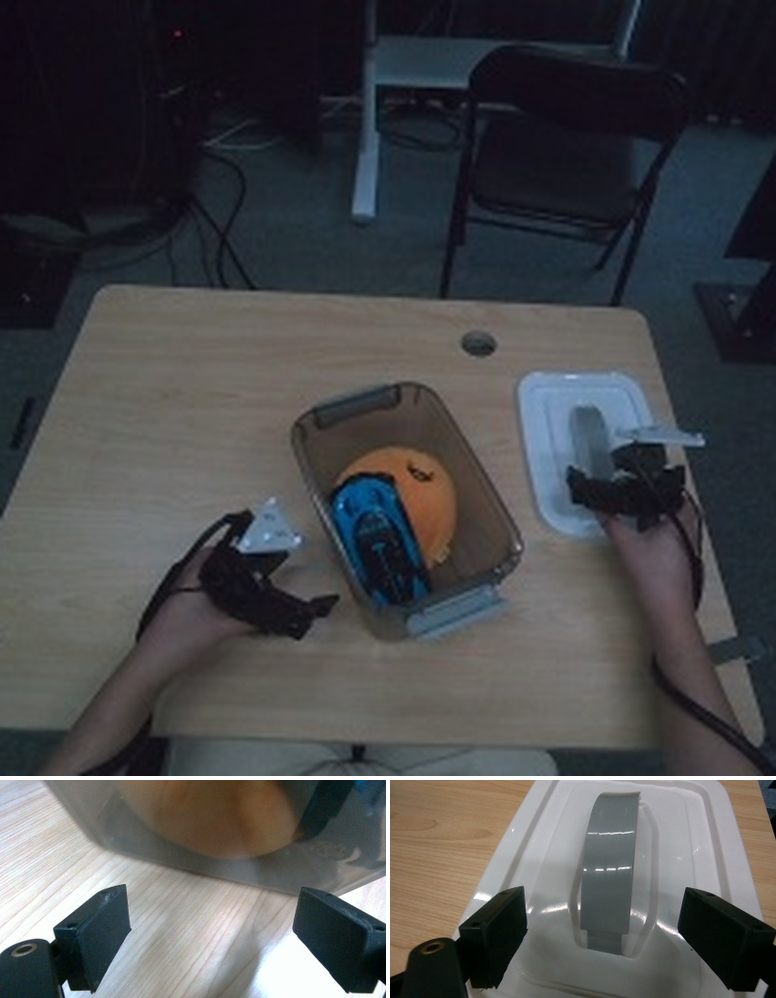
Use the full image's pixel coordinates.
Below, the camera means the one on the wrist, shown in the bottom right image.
Give me a length estimate for the grey handle near x=610, y=879. Reply in plain English.
Probably 89 millimeters.
How far should the jaws open to grab the grey handle near x=610, y=879? Reply in plain English.
24 millimeters, roughly.
Say the depth of the grey handle near x=610, y=879. Reply in plain English.
Somewhere near 94 millimeters.
